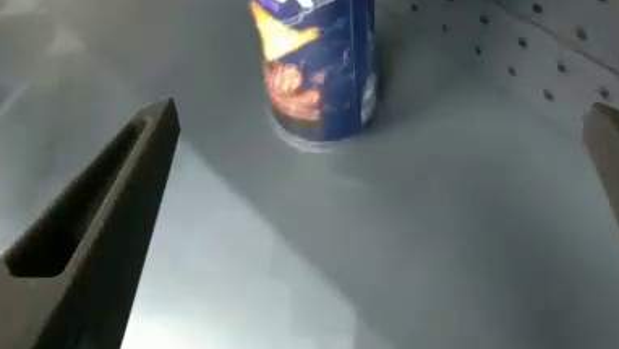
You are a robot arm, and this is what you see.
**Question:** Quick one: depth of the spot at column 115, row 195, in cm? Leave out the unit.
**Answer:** 9.2

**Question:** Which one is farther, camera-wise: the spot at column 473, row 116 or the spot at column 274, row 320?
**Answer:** spot at column 473, row 116

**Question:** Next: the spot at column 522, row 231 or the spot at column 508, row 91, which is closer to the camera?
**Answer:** spot at column 522, row 231

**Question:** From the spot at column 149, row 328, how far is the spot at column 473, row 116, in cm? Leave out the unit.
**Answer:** 22.3

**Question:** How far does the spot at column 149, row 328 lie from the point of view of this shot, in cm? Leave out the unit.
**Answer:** 27.9

